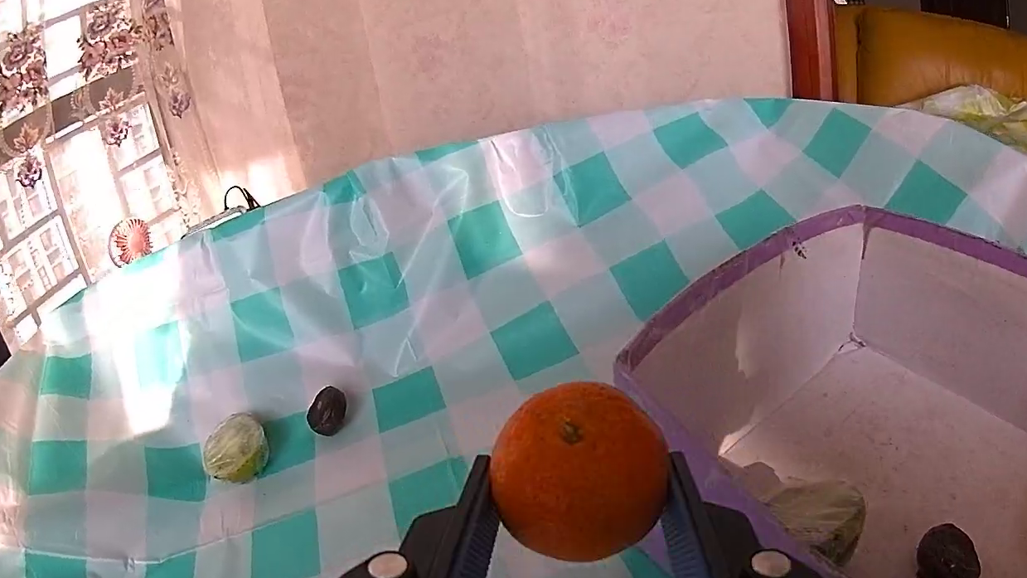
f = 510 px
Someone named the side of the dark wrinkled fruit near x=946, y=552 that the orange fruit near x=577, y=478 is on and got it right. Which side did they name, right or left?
left
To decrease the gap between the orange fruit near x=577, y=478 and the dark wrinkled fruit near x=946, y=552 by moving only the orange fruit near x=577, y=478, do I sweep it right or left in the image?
right
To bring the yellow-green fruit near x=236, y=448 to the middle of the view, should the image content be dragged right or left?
right
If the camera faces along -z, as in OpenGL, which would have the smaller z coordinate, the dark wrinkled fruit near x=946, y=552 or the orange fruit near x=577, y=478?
the dark wrinkled fruit
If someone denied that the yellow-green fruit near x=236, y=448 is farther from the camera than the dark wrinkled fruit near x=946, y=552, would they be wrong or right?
wrong
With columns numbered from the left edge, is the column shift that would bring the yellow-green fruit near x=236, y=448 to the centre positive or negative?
positive
